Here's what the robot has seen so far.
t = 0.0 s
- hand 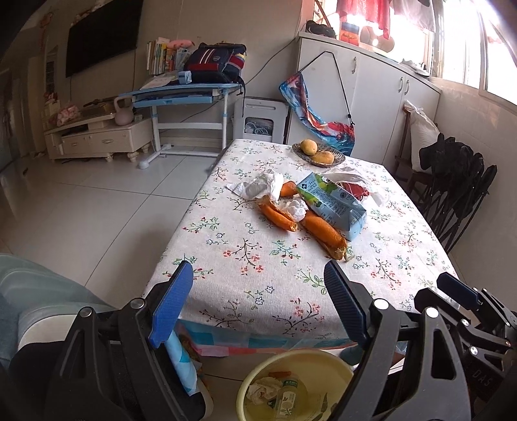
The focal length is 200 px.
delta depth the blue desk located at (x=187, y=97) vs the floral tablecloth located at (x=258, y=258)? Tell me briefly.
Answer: Looks like 0.724 m.
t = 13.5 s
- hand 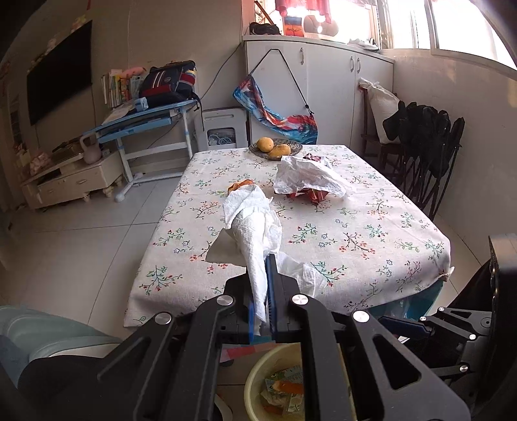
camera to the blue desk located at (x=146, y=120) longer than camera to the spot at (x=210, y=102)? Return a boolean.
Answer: False
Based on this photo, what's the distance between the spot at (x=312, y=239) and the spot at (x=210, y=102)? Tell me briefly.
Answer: Around 1.450 m, point to point.
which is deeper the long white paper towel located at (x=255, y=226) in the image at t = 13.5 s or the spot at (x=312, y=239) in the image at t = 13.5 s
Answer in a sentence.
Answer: It would be the spot at (x=312, y=239) in the image at t = 13.5 s.
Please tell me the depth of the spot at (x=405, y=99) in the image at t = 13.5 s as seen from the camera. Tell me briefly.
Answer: Looks like 1.034 m.
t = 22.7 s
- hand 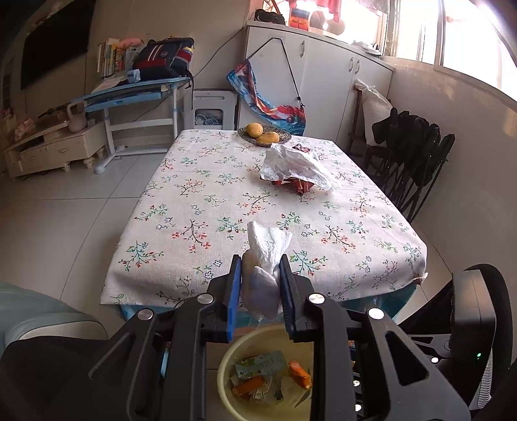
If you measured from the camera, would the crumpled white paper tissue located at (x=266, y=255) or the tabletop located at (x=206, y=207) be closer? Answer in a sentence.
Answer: The crumpled white paper tissue sits closer.
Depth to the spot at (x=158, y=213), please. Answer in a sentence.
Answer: It's roughly 0.265 m from the lens.
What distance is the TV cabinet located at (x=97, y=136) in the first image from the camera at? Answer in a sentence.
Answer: That's 1.197 m.
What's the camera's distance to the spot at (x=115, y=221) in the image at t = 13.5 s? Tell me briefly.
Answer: 1.042 m, roughly.
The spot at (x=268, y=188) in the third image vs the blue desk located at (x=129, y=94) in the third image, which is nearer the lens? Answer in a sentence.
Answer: That would be the spot at (x=268, y=188) in the third image.
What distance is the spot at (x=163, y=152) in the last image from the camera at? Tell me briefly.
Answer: 1.355 m from the camera.
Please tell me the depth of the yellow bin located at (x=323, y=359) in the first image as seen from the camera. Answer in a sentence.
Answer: I'd say 0.282 m.
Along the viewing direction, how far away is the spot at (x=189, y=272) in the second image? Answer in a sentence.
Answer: It's roughly 0.225 m from the lens.
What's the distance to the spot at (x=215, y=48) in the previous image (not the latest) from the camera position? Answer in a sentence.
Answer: The depth is 1.090 m.
